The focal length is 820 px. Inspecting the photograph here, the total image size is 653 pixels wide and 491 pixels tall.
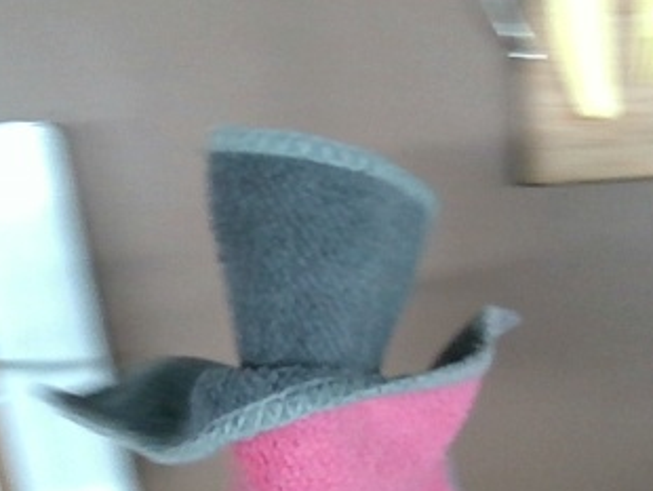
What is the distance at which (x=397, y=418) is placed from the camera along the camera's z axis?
0.160m

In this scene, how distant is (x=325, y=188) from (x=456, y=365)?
4.7 cm

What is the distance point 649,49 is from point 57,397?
35.9 cm

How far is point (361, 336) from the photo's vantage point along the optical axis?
0.155 m

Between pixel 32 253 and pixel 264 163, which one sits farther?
pixel 32 253

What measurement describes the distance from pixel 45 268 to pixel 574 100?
0.290 metres

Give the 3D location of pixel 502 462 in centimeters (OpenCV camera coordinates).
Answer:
(10.2, 12.6, 46.1)

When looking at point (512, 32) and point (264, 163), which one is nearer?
point (264, 163)

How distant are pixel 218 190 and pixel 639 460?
1.290ft

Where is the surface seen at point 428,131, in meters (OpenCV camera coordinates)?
(0.055, -0.060, 0.443)

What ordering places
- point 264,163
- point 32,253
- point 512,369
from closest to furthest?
1. point 264,163
2. point 32,253
3. point 512,369

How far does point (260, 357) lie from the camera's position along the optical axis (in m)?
0.156

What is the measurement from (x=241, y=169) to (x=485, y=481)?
36.0cm

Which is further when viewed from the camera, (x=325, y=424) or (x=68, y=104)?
(x=68, y=104)

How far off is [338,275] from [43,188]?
12.25 inches

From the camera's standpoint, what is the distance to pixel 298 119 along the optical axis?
440mm

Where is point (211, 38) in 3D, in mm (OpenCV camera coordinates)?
(-59, -106, 434)

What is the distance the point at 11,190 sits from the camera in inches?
16.72

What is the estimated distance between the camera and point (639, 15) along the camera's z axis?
1.404ft

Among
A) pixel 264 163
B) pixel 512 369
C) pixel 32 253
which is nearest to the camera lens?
pixel 264 163

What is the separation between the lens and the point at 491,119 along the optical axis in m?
0.443

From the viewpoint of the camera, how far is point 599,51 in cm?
42.8

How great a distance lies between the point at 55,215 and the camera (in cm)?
42.7
